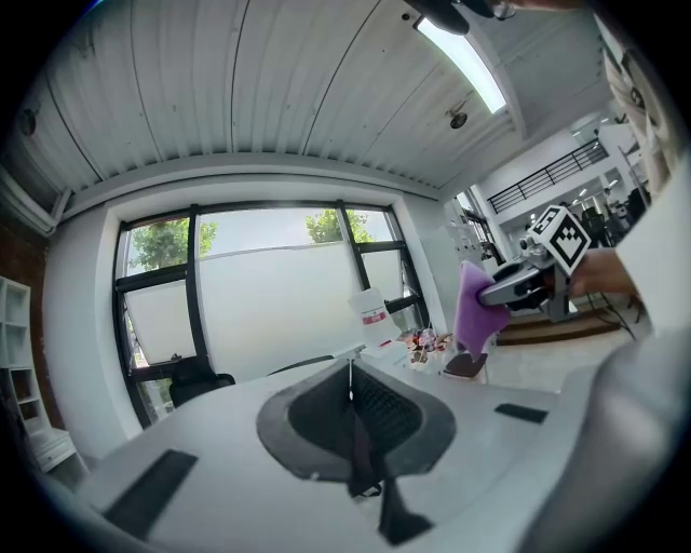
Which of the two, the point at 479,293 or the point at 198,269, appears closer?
the point at 479,293

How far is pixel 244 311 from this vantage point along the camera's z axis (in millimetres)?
1362

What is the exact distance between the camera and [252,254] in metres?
1.506

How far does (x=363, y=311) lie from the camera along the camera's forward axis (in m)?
1.273

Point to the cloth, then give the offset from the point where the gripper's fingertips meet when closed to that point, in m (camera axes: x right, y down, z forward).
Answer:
(473, 307), offset (0.193, -0.006, 0.108)

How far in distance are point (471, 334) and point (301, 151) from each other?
2.034 meters

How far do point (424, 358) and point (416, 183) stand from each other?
102.96 inches

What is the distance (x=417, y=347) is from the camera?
183.9 centimetres

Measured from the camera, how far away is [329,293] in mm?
1765

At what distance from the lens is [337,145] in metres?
1.499

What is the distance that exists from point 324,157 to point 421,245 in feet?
5.512

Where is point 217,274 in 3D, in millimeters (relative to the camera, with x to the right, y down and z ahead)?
(-1240, -23, 1321)

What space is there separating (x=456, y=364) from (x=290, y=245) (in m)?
2.074

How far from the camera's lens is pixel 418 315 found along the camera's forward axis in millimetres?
2319

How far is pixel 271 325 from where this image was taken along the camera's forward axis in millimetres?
1438

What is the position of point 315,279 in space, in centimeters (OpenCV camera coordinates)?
(-33.7, 2.1, 173.5)

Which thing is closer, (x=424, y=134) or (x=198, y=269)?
(x=198, y=269)

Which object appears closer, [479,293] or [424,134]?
[479,293]
